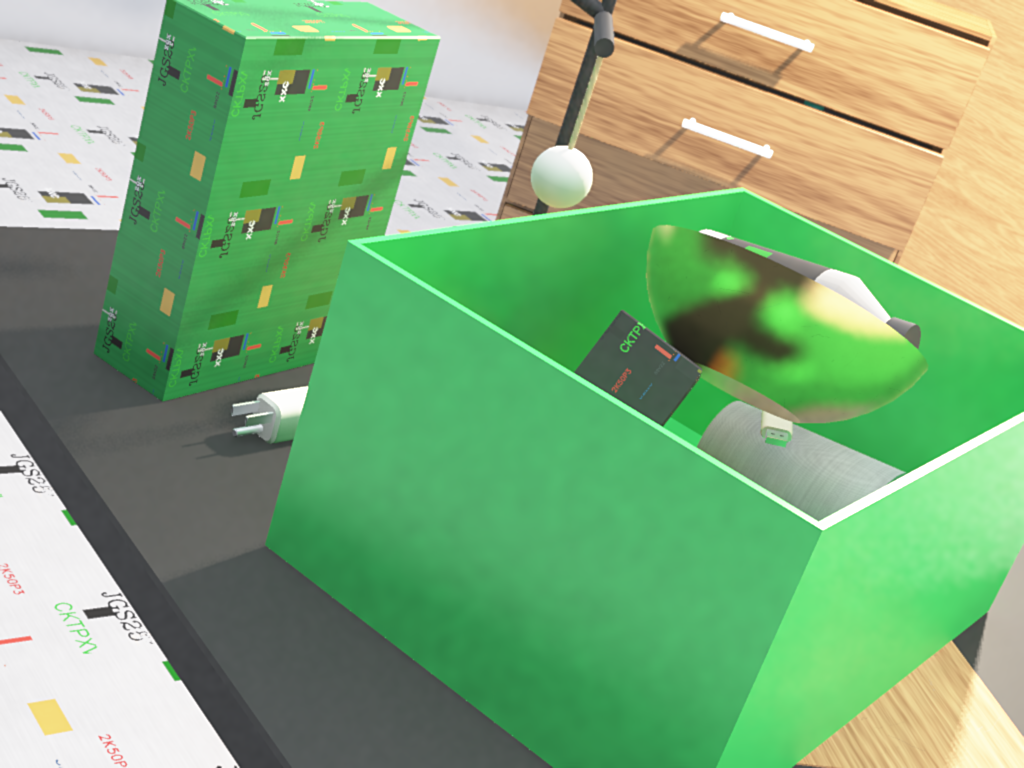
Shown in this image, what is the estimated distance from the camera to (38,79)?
128.11 inches

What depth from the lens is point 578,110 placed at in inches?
41.83

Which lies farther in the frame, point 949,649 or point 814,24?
point 814,24

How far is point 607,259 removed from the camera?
900 millimetres

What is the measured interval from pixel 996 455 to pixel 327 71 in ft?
1.352

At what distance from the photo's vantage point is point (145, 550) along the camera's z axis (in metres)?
0.742

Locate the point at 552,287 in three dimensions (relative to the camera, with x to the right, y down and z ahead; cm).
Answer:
(2.3, -5.5, 86.6)

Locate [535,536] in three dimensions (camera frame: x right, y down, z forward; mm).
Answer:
(10, 67, 669)

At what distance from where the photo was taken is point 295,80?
835 millimetres

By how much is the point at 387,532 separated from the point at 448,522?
39 millimetres

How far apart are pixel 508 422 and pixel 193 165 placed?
10.60 inches

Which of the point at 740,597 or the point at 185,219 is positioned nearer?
the point at 740,597

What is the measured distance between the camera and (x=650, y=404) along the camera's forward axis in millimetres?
685

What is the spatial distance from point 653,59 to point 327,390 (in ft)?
5.158

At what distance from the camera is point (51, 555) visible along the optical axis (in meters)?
1.774

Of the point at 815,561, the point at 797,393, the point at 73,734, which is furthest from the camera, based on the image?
the point at 73,734

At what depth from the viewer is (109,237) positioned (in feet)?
3.481
